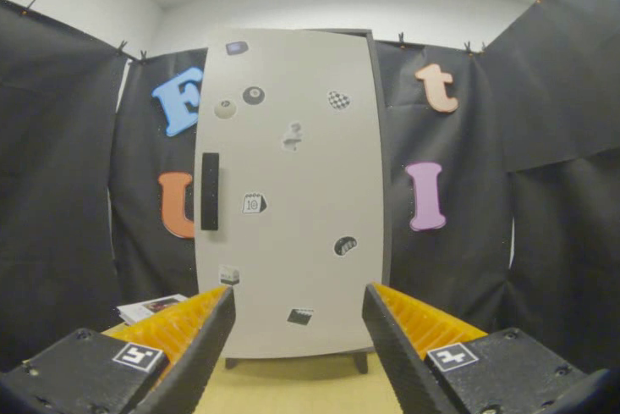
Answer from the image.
Between the dark vertical handle at pixel (210, 191) and the small flat booklet at pixel (150, 307), the one closer to the camera is the dark vertical handle.
The straight-line distance between the small flat booklet at pixel (150, 307) and the dark vertical handle at pixel (210, 191) is 60.1 cm.
The breadth of the tall pale shoe cabinet at pixel (294, 210) is about 34.5 cm.
